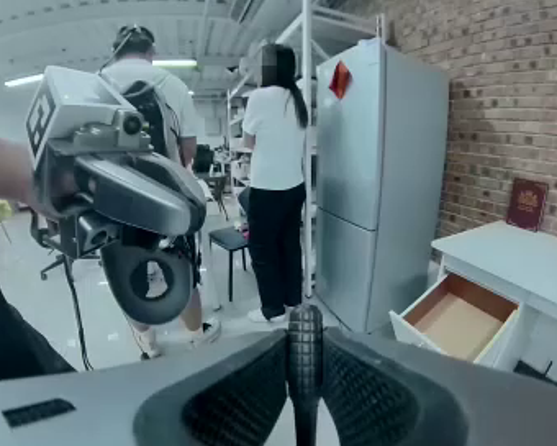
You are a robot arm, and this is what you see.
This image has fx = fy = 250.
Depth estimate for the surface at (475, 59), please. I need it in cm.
Around 87.6 centimetres.
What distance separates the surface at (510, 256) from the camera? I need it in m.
Roughly 0.634 metres from the viewpoint.
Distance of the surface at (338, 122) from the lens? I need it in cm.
Around 116.1 centimetres.
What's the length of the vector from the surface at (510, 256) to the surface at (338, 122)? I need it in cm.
Roughly 96.3 centimetres in a straight line.
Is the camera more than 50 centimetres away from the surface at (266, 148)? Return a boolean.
True
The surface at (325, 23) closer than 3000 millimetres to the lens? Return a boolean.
True
